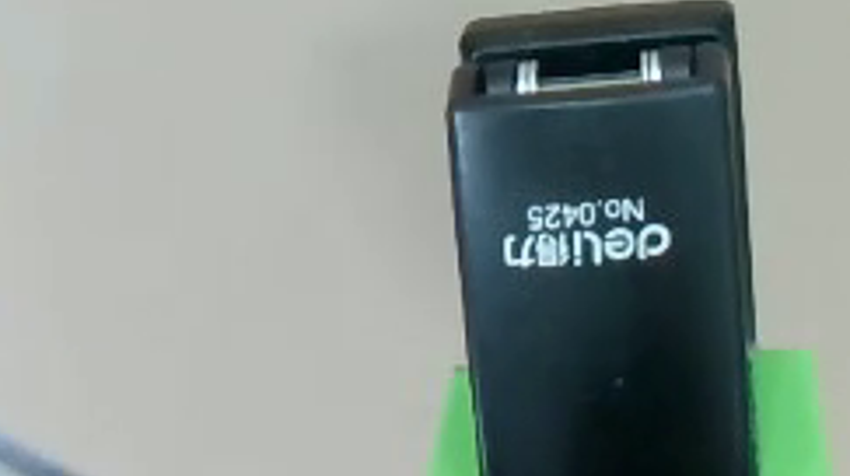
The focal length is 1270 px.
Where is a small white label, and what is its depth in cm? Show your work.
Location: (568, 229)
Edge pixels: (503, 238), (671, 227)
Apparent span = sqrt((671 - 503)^2 + (238 - 227)^2) = 168 px
Real span: about 1.6 cm
Distance = focal length * real span / apparent span = 1270 * 1.6 / 168 = 12.1 cm
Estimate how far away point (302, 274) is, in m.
0.384
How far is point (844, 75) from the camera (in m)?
0.339
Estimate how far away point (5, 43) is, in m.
0.377
